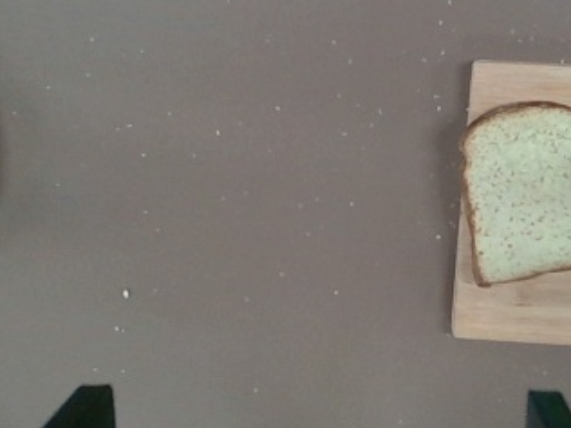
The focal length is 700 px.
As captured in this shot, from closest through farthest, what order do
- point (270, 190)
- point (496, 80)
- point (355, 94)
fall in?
point (496, 80) < point (355, 94) < point (270, 190)

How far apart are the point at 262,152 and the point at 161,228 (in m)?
0.115

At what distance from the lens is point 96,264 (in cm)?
65.1

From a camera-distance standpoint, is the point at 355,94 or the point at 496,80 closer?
the point at 496,80

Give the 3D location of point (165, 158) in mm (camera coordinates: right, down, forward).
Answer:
(-100, -48, 605)

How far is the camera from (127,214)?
24.77 inches

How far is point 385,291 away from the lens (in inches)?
24.08

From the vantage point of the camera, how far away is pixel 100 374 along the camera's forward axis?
68.8 cm

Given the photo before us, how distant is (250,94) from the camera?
574mm

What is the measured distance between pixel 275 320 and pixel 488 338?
0.188 m

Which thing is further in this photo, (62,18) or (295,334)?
(295,334)

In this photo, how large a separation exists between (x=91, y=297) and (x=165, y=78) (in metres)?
0.215

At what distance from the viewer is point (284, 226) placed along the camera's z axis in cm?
60.8

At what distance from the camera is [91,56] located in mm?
587

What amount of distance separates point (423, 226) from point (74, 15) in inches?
13.18

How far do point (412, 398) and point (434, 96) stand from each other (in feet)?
0.909

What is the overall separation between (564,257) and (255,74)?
0.288m

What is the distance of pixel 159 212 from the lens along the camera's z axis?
62.3cm

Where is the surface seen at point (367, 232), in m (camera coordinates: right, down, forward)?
(0.071, 0.015, 0.596)

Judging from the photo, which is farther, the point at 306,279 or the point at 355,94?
the point at 306,279

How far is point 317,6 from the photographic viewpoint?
541mm

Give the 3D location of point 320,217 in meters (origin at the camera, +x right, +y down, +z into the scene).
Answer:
(0.031, 0.002, 0.599)

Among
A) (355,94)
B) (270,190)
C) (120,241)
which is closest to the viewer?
(355,94)
